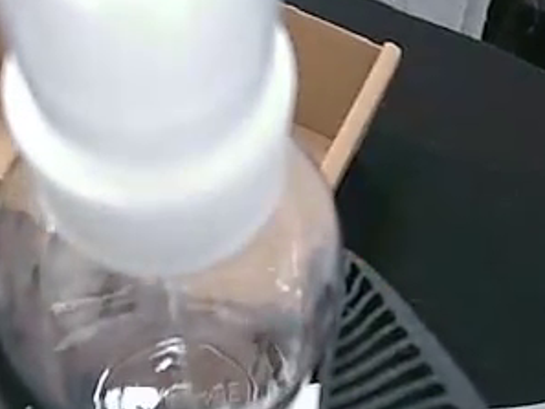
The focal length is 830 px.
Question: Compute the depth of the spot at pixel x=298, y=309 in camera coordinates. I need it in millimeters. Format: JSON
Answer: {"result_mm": 104}

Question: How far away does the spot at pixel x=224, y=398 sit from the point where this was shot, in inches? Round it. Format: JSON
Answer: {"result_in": 4}

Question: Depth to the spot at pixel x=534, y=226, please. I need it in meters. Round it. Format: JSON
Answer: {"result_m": 0.34}

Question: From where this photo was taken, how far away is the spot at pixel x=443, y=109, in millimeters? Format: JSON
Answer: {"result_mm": 378}

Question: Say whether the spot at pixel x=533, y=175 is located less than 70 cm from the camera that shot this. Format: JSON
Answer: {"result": true}

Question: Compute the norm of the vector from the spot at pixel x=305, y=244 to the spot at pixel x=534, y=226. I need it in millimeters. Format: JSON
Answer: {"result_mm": 255}

